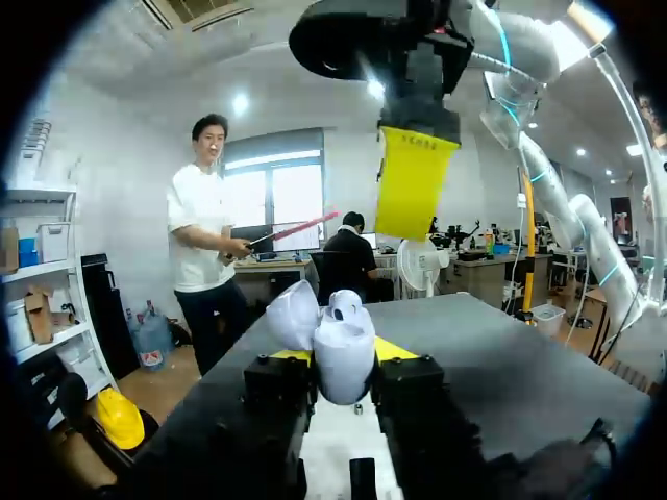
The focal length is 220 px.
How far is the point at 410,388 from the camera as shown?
7.0cm

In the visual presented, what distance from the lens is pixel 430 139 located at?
0.067 metres

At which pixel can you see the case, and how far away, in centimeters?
[340,353], 8.6 centimeters

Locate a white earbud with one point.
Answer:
[344,306]

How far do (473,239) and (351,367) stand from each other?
2895 millimetres

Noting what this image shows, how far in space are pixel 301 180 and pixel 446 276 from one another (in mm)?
2275

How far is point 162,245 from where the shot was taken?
6.356 feet

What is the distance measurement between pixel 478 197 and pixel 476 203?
0.343 ft

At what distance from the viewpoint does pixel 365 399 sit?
0.799ft

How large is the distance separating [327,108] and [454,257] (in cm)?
242.5

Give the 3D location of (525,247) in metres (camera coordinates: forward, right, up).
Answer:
(2.299, 2.564, 0.105)

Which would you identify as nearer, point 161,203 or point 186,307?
point 186,307

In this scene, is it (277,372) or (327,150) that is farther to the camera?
(327,150)

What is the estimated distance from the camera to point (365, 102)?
241.1 centimetres

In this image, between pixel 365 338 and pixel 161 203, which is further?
pixel 161 203

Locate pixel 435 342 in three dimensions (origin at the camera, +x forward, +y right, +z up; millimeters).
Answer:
(391, 185, -176)

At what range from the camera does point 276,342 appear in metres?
0.442

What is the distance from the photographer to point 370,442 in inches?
6.59

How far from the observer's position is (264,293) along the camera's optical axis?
9.188 ft
